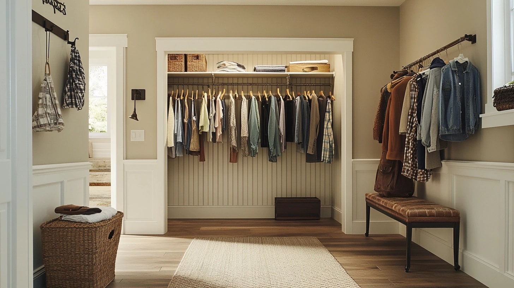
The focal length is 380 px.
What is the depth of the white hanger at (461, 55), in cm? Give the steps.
Opposite edges: (457, 44), (465, 61)
Real size ~ 13.8 cm
Size in pixels = sqrt((465 - 457)**2 + (61 - 44)**2) = 19 px
Distance = focal length * real size / size in pixels = 380 * 13.8 / 19 = 276.0 cm
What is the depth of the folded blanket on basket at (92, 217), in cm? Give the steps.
Opposite edges: (62, 219), (114, 208)
Real size ~ 34.2 cm
Size in pixels = sqrt((114 - 62)**2 + (219 - 208)**2) = 53 px
Distance = focal length * real size / size in pixels = 380 * 34.2 / 53 = 245.2 cm
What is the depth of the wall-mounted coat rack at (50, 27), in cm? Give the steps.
Opposite edges: (31, 16), (69, 38)
Real size ~ 30.2 cm
Size in pixels = sqrt((69 - 31)**2 + (38 - 16)**2) = 44 px
Distance = focal length * real size / size in pixels = 380 * 30.2 / 44 = 260.8 cm
